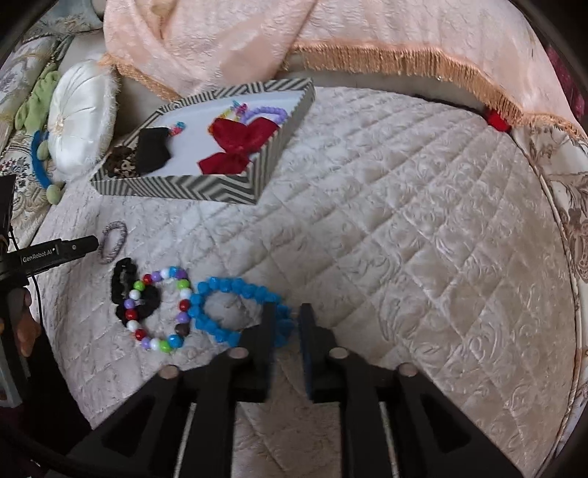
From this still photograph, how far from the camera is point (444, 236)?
0.457 ft

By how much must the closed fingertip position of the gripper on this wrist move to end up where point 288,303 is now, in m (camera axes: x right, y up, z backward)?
(0.002, 0.003, -0.012)

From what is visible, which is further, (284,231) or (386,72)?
(386,72)

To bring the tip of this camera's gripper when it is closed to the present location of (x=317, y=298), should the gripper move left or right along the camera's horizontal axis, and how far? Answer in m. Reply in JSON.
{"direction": "right", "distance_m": 0.020}

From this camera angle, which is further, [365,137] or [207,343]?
[365,137]

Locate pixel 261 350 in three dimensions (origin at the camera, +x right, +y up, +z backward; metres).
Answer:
(-0.009, -0.039, -0.082)

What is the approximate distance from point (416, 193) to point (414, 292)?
91 millimetres

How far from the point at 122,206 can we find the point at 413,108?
436 mm

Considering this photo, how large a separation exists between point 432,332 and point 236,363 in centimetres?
11.5

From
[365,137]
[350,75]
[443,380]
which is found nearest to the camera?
[443,380]

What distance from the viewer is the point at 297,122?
0.23 m

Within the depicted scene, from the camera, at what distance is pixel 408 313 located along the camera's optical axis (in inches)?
4.75

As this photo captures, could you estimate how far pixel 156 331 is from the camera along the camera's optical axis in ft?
0.47

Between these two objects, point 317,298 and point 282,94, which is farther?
point 282,94

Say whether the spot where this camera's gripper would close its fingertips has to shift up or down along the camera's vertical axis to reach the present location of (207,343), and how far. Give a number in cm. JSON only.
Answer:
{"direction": "down", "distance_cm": 2.5}

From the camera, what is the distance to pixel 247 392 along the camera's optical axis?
2.60 inches

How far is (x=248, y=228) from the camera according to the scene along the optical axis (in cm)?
18.1

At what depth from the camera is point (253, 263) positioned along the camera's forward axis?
16.2 cm

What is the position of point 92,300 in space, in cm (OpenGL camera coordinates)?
(-21.0, -5.4, -17.6)

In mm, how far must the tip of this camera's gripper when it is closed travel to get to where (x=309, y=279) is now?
30

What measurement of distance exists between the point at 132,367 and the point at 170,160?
265 mm

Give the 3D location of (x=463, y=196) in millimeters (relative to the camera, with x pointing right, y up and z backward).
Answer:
(163, 49, -152)

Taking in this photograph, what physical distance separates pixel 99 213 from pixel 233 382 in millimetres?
359

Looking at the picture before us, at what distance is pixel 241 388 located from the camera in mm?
66

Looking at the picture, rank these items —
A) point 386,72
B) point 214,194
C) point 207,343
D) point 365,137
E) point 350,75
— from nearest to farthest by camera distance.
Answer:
point 207,343, point 214,194, point 365,137, point 386,72, point 350,75

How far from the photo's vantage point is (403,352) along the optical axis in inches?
4.32

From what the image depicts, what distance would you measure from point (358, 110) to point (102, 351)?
401mm
